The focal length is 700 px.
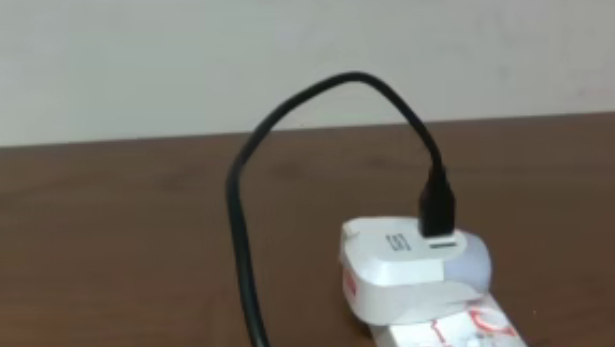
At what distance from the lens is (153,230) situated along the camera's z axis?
0.47 meters

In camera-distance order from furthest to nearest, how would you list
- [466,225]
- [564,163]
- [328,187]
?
[564,163] > [328,187] > [466,225]

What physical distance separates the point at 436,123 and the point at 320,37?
0.13 meters

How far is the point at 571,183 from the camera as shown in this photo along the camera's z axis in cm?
53.8

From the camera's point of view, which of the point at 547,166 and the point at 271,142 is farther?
the point at 271,142

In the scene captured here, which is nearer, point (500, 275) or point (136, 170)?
point (500, 275)

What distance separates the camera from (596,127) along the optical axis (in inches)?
24.97

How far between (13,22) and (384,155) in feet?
1.06

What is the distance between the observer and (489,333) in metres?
0.34

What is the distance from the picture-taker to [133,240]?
46.3 centimetres

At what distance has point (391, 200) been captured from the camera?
513 millimetres

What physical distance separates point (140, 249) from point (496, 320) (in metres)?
0.23

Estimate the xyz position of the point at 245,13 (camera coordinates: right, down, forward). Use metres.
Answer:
(-0.054, -0.132, 0.594)

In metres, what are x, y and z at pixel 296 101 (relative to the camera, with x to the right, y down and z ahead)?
(-0.012, -0.062, 0.622)

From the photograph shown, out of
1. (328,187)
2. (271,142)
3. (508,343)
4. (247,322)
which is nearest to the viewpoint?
(508,343)

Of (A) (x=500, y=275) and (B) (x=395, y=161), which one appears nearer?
(A) (x=500, y=275)

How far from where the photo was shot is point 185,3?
0.58 m

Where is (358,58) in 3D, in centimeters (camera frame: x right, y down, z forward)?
(4.1, -9.8, 63.0)

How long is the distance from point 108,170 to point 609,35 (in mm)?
452

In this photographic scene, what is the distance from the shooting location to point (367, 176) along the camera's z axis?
0.55 metres

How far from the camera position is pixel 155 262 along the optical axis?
0.44 m

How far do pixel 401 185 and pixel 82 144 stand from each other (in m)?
0.28

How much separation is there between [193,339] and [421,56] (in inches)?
14.46
